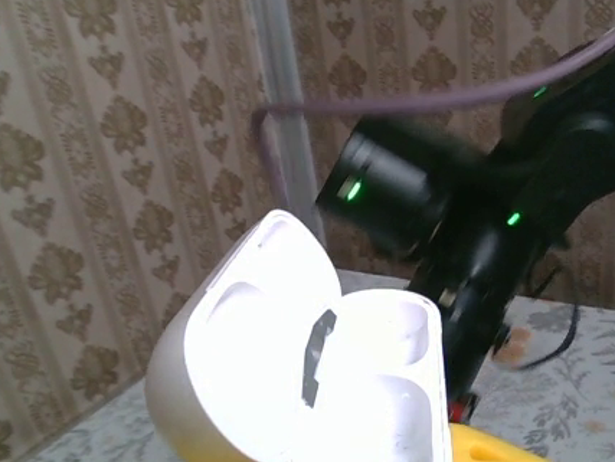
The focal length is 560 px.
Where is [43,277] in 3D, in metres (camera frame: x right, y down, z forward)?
(-0.294, 0.052, 0.651)

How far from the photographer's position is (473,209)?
29.7cm

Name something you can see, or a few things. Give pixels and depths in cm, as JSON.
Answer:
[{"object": "lid", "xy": [249, 346], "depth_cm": 7.5}, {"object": "white charging case", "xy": [370, 439], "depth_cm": 7.4}]

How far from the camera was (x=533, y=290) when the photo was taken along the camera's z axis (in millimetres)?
786

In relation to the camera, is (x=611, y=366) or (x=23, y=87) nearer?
(x=611, y=366)

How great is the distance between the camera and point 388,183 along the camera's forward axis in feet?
0.946

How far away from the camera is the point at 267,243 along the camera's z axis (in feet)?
0.311

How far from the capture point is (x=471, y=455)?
0.076 metres

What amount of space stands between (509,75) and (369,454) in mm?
722

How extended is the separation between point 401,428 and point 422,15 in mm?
758

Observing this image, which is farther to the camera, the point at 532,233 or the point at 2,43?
the point at 2,43

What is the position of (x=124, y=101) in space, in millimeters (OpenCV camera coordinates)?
(-223, -159, 716)

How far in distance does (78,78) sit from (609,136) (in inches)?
23.37

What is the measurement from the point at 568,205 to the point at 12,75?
1.879 ft

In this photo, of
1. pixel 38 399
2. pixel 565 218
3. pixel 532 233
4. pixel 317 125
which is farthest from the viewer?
pixel 317 125

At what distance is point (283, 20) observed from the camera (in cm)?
87.5

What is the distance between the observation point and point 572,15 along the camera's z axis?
640mm

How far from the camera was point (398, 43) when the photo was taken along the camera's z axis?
0.786 meters
